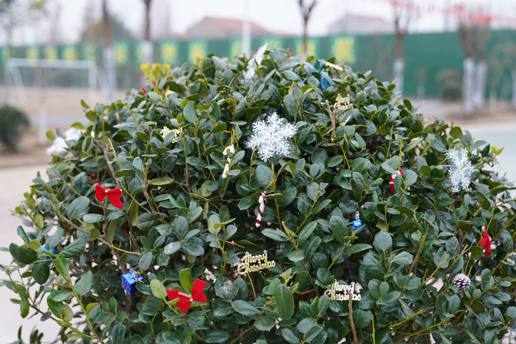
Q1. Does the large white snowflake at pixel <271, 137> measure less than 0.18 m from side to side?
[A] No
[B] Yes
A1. [B]

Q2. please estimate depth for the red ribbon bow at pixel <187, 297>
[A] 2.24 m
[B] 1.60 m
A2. [B]

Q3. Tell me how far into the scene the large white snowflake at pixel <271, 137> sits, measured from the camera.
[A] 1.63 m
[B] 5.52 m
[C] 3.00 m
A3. [A]

